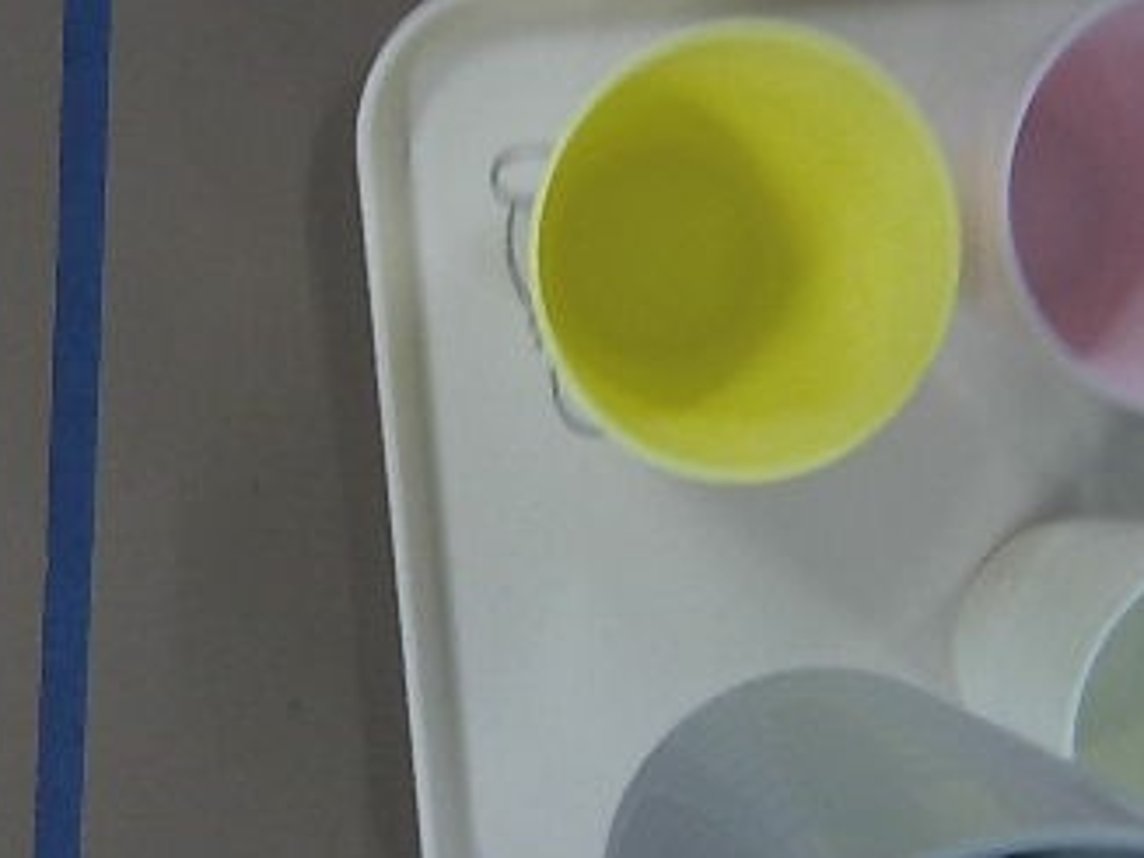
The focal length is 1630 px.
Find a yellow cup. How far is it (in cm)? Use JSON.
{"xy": [746, 225], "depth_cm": 36.7}
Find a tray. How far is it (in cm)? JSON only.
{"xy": [585, 593], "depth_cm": 36.7}
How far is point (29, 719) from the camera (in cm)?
35.5
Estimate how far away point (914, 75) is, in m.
0.375
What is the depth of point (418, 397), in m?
0.362
